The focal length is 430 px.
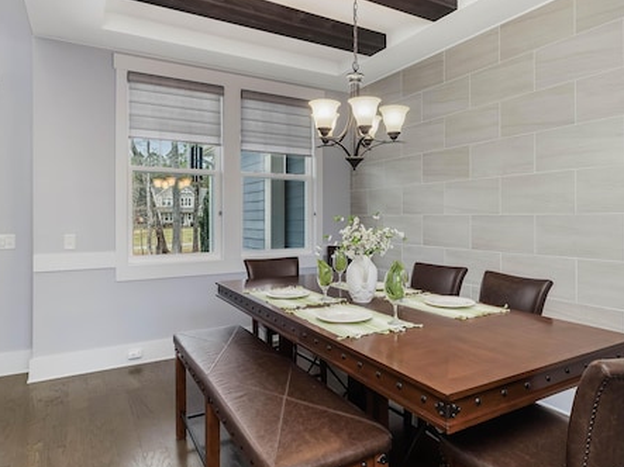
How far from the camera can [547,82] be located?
281 cm

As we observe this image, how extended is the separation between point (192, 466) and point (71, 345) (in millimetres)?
1897

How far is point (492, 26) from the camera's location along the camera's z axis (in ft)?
10.3

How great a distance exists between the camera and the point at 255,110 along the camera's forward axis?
14.2ft

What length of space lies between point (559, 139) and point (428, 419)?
2302 millimetres

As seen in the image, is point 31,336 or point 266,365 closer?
point 266,365

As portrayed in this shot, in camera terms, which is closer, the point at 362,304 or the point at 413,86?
the point at 362,304

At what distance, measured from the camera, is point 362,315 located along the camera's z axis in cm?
201

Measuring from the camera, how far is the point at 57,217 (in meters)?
3.62

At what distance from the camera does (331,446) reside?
1445mm

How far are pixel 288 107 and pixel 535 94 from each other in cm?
246

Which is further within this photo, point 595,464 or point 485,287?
point 485,287

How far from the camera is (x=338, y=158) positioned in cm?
487

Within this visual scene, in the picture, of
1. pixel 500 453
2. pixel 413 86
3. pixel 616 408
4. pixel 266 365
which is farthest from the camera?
pixel 413 86

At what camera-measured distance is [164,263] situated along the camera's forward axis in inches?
157

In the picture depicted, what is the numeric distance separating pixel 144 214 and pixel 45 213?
74cm

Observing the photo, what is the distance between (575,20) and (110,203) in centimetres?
375

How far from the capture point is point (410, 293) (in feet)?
8.76

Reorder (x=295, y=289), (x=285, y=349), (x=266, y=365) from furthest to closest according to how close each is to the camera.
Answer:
1. (x=285, y=349)
2. (x=295, y=289)
3. (x=266, y=365)

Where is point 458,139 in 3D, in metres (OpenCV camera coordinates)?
(1.23, -0.78, 3.51)

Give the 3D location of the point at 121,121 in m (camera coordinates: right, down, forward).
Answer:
(-1.61, -0.96, 3.79)

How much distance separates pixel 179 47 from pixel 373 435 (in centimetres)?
335

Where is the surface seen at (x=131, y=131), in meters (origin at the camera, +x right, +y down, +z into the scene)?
(-1.54, -0.89, 3.83)
